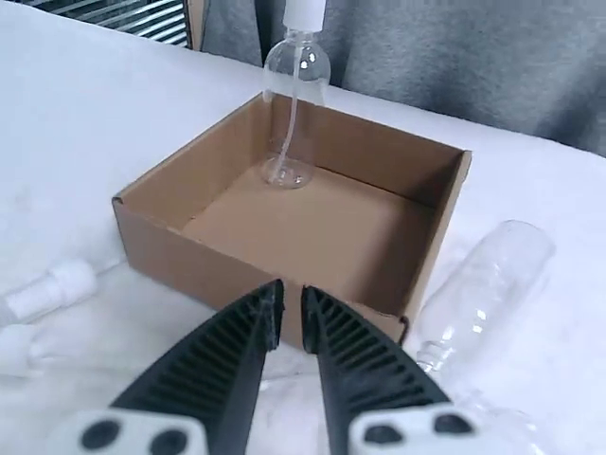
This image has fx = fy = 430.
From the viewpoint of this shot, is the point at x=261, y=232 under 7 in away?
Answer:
No
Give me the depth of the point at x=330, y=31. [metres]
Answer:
0.447 m
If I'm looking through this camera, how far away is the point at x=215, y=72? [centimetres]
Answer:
44.0 cm
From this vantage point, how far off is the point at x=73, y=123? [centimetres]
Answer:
33.8 cm
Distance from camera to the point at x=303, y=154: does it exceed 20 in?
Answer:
No
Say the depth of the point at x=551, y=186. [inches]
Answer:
14.8 in
